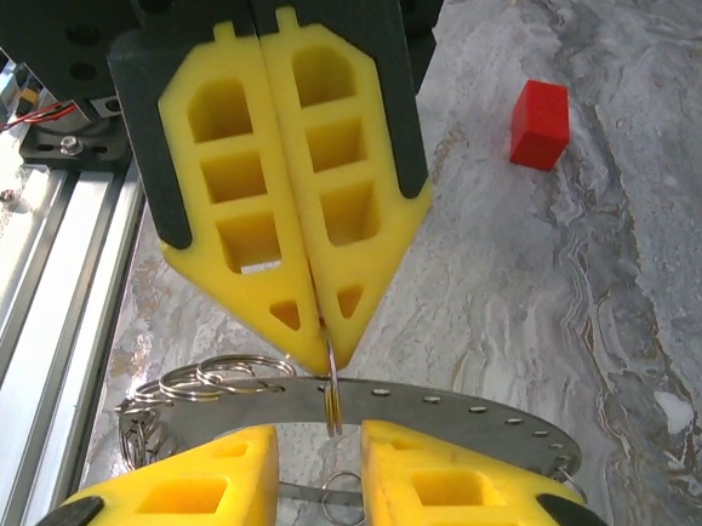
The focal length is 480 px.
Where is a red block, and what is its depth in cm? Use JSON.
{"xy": [541, 112], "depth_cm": 32.3}
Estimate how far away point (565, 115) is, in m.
0.321
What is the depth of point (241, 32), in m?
0.085
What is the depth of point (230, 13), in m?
0.085
